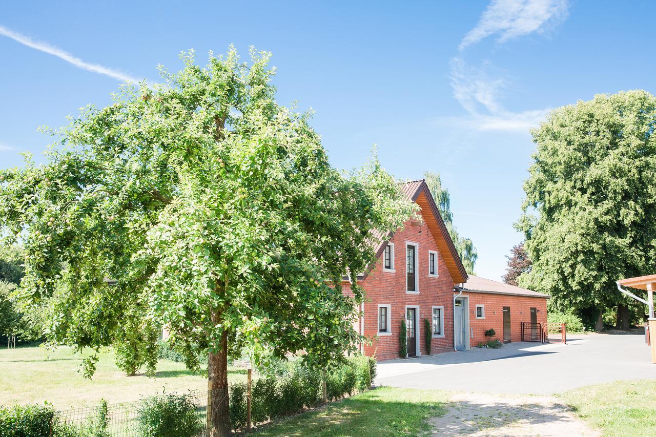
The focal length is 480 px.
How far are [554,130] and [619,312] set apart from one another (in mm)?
16987

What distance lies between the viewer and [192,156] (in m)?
8.62

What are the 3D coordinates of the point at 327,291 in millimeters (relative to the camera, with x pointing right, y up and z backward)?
(-12, -1107, -7305)

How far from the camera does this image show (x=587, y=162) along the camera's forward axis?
38031 mm

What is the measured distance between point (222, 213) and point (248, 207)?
1.29 ft

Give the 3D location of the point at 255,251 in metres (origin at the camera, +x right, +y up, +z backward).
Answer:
(-0.95, -0.43, -6.35)

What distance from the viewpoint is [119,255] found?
8.38 metres

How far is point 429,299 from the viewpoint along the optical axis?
25.5 m

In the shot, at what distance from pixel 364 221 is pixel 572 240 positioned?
31.1m

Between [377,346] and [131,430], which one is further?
[377,346]

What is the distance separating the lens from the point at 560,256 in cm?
3628

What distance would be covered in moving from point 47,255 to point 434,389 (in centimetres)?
1097

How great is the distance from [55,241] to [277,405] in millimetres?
6090

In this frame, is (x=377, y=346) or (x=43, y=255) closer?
(x=43, y=255)

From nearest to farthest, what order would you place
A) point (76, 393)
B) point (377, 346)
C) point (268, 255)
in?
point (268, 255)
point (76, 393)
point (377, 346)

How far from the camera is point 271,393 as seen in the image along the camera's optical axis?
418 inches

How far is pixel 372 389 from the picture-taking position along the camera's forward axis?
1398cm

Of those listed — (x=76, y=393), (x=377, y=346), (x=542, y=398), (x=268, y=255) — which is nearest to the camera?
(x=268, y=255)

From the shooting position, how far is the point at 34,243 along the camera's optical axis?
22.2 feet

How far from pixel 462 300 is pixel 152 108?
78.3ft

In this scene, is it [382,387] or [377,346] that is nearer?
[382,387]

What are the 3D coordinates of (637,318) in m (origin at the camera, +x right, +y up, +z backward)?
(29.47, -9.52, -46.06)

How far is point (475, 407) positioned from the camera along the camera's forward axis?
37.8 ft
